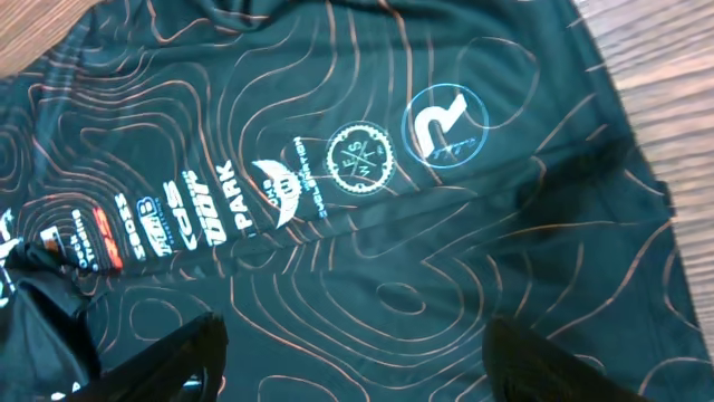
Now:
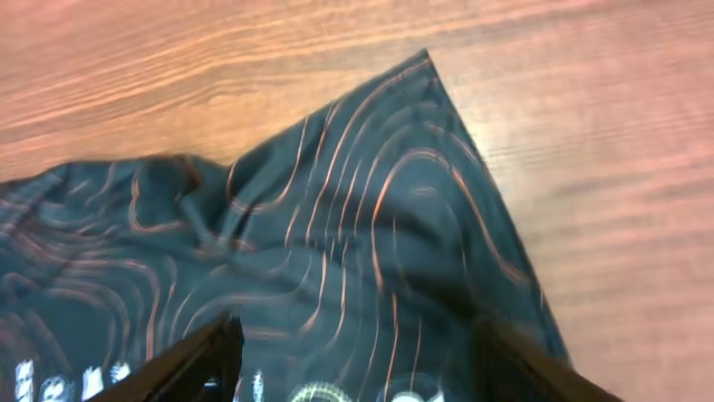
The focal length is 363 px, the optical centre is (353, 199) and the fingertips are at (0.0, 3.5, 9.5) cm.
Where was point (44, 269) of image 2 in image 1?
[105, 115]
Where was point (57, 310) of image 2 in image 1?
[127, 145]
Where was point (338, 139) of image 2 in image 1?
out of view
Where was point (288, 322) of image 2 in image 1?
[310, 82]
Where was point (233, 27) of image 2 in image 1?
out of view
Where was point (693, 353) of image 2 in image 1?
out of view
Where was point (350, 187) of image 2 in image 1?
out of view
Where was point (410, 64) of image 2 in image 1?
out of view
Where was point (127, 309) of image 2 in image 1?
[178, 124]
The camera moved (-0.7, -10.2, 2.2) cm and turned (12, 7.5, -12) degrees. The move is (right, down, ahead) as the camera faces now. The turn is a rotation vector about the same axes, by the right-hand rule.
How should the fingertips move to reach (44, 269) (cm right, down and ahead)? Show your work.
Same point in image 1: (105, 115)
Lens distortion: small
With the camera's turn undone = (105, 115) rotated by (-12, -7.5, 12) degrees = (59, 130)
Shift in y = 130 - 269 = -139 px
Pixels from centre = 130 - 199 = -69 px
Depth = (focal length × move down - pixels from centre × move ahead) / shift = (363 × (-10.2) - (-69) × 2.2) / (-139) = (-3702.6 - (-151.8)) / (-139) = -3550.8 / (-139) = 25.5 cm
Right of the camera ≈ -22.1 cm
Down from the camera ≈ 5.0 cm
From the fingertips = (right, down, depth) - fingertips = (-22.1, 5.0, 25.5) - (0.0, 3.5, 9.5) = (-22.1, 1.5, 16.0) cm
Would closing now pinch that exact spot? no
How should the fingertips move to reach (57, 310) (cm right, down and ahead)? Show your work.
Same point in image 1: (127, 145)
Lens distortion: small
With the camera's turn undone = (127, 145) rotated by (-12, -7.5, 12) degrees = (72, 165)
Shift in y = 165 - 310 = -145 px
Pixels from centre = 165 - 199 = -34 px
Depth = (focal length × move down - pixels from centre × move ahead) / shift = (363 × (-10.2) - (-34) × 2.2) / (-145) = (-3702.6 - (-74.8)) / (-145) = -3627.8 / (-145) = 25.0 cm
Right of the camera ≈ -20.7 cm
Down from the camera ≈ 7.8 cm
From the fingertips = (right, down, depth) - fingertips = (-20.7, 7.8, 25.0) - (0.0, 3.5, 9.5) = (-20.7, 4.3, 15.5) cm
Would closing now pinch that exact spot? no
